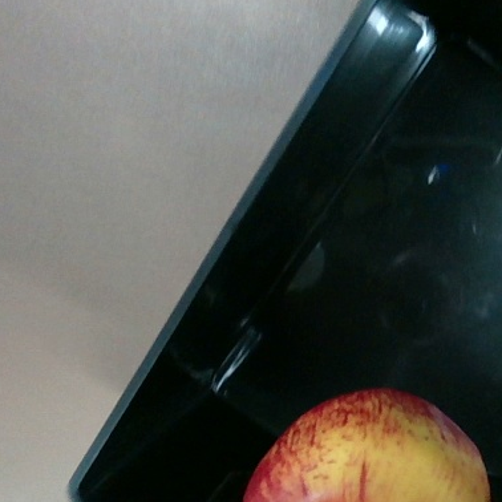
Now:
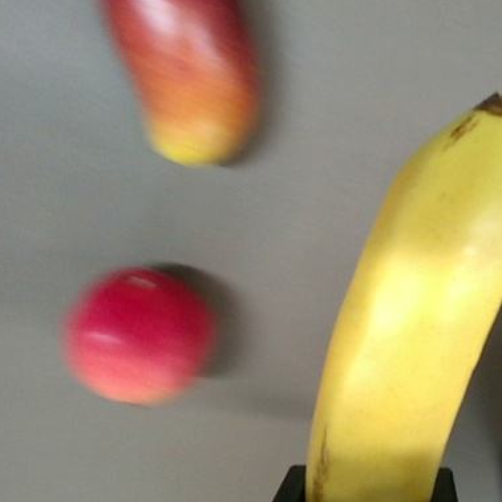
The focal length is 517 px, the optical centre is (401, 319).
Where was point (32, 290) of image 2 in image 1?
out of view
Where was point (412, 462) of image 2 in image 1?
moved
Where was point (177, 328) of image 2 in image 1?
out of view
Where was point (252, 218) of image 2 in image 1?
out of view
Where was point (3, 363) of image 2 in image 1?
out of view
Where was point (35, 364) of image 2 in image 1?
out of view
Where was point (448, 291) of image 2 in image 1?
out of view
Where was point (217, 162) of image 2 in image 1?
out of view
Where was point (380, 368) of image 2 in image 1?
out of view
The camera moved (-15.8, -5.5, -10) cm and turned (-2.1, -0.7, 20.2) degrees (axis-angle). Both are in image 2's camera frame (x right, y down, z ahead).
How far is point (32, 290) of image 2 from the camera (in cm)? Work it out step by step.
Same point in image 1: out of view, so can't triangulate
Depth: about 33.7 cm
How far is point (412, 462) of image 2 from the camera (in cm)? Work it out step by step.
Same point in image 1: it moved, so can't triangulate
Depth: about 13.1 cm
